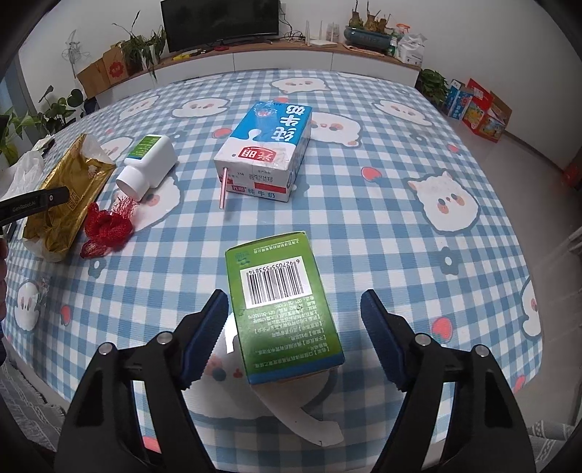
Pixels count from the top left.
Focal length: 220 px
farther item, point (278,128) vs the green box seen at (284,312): Point (278,128)
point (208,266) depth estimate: 0.166 meters
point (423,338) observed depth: 0.069 meters
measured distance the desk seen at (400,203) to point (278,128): 0.139 meters
